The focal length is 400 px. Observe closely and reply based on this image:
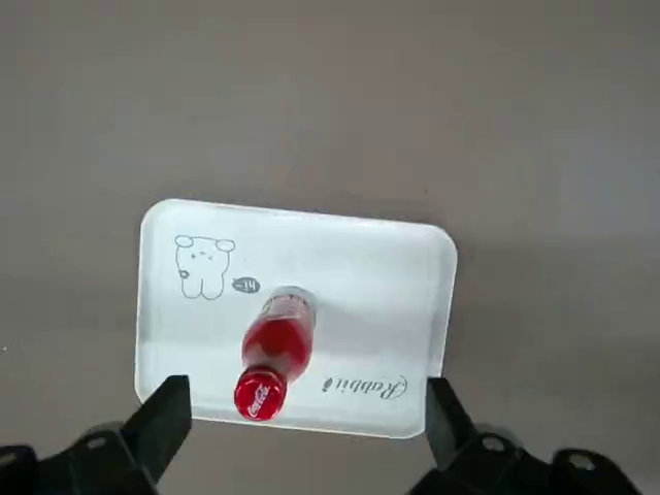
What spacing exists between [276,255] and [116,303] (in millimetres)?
171

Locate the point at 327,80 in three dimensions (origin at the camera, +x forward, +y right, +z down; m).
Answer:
(0.377, -0.004, -0.163)

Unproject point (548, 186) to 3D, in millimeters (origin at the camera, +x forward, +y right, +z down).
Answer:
(389, 212, -66)

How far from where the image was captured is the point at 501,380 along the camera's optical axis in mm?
411

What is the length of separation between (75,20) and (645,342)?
2.104ft

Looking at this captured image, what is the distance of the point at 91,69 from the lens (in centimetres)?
37.5

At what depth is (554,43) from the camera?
0.373 meters

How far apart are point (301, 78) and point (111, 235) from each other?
0.240 metres

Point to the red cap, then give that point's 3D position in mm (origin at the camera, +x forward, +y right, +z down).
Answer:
(260, 397), at (221, -39, 80)

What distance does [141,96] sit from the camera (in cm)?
37.8

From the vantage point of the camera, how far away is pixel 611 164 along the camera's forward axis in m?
0.386

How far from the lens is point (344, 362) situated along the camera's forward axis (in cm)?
40.7

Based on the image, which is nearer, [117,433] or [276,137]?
[117,433]

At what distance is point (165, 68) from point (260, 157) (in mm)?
121

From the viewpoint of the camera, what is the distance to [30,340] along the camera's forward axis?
40.5 cm

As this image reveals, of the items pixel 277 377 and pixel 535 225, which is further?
pixel 535 225

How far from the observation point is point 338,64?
0.375 metres
